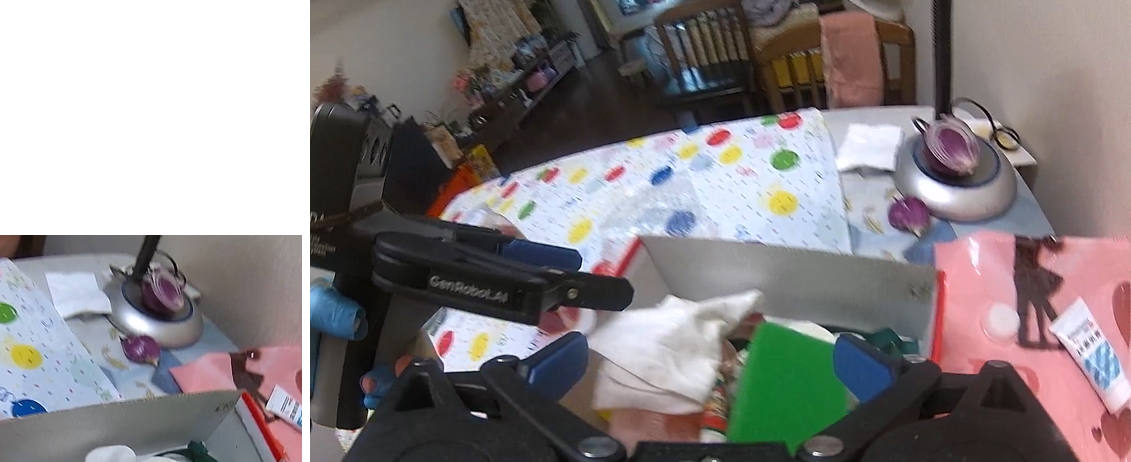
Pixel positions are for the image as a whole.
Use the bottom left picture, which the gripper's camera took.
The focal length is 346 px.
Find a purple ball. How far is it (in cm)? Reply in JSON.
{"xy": [142, 349], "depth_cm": 46.2}
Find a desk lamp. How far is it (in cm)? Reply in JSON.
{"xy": [156, 318], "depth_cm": 49.9}
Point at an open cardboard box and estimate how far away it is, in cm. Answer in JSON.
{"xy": [110, 431], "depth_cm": 31.5}
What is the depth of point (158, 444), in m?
0.371
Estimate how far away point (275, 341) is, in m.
0.555
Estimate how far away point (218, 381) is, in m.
0.468
